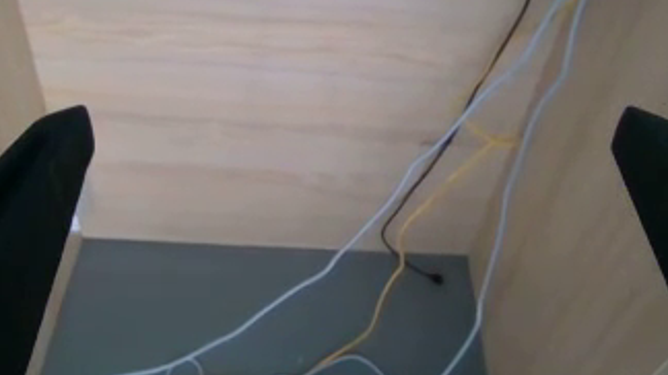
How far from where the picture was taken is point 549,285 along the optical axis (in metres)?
1.039

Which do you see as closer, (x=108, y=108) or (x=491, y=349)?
(x=108, y=108)

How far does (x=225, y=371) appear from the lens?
124.1 centimetres

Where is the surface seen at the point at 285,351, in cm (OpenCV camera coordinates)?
(-8.8, 30.1, 127.2)

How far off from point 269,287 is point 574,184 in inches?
24.67

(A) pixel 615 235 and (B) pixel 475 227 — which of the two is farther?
(B) pixel 475 227

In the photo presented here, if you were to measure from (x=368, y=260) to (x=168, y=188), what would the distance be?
0.423 m

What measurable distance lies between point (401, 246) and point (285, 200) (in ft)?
0.881

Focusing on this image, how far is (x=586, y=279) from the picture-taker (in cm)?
93.1

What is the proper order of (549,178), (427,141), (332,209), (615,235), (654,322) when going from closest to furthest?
1. (654,322)
2. (615,235)
3. (549,178)
4. (427,141)
5. (332,209)

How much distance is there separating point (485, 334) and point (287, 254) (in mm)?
410

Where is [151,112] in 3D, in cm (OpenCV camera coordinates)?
(-29.9, -12.3, 112.0)

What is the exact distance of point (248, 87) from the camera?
1086 millimetres

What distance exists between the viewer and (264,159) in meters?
1.214

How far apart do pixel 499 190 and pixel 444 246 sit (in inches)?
8.37

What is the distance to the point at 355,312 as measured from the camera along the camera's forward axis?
4.359ft

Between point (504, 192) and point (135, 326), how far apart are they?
71.3 centimetres

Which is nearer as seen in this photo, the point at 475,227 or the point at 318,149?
the point at 318,149

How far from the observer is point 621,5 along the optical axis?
85.2 cm

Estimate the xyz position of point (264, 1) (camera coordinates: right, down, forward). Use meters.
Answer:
(-0.097, -0.266, 0.969)

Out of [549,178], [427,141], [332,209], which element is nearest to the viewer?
[549,178]

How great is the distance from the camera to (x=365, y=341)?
4.248 ft

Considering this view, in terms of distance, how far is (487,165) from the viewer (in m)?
1.226
